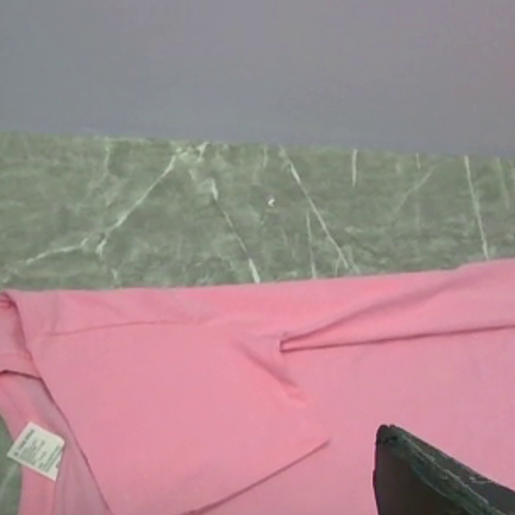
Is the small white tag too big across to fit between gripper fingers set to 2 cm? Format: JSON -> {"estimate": true}
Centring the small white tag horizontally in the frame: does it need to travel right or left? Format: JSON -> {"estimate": "right"}
